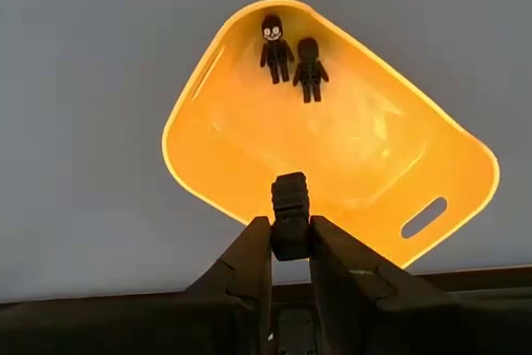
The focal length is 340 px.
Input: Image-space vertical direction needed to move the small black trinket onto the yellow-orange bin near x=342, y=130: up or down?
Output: up
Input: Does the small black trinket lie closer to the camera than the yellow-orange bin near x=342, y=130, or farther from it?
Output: closer
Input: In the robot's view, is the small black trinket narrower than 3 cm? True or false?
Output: true
